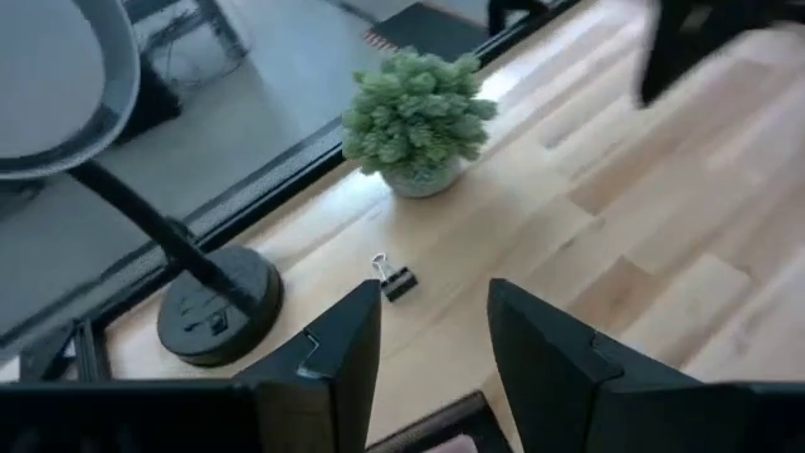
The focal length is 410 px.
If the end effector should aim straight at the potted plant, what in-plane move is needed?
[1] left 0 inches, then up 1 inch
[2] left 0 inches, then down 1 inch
1
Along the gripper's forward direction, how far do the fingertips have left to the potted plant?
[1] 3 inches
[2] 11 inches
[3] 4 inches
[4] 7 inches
2
